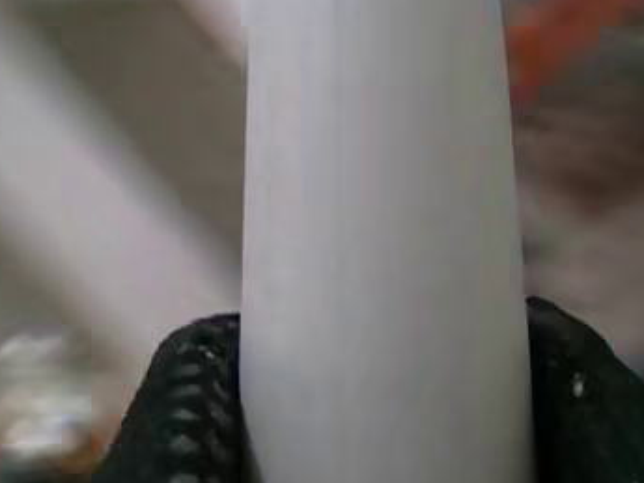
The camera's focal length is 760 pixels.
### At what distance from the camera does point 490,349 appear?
7.3 centimetres

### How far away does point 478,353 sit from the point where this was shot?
7.3 centimetres

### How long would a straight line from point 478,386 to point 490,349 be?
0.4 centimetres

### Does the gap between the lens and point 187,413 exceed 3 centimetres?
Yes

